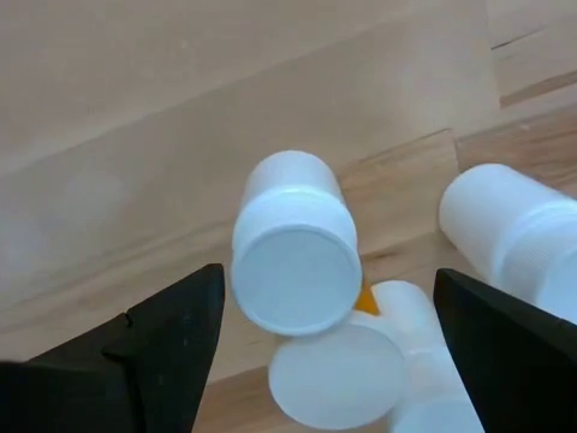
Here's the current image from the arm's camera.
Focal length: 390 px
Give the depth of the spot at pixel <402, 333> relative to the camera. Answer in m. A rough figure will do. 0.15m.
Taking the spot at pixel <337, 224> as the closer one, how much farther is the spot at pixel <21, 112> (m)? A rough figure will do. 0.05m.
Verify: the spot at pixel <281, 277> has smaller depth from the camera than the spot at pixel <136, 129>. Yes.
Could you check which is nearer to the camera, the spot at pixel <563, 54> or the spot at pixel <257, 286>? The spot at pixel <257, 286>.
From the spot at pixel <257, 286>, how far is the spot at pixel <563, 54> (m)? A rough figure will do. 0.15m.
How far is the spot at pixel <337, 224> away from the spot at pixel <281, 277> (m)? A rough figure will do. 0.02m.
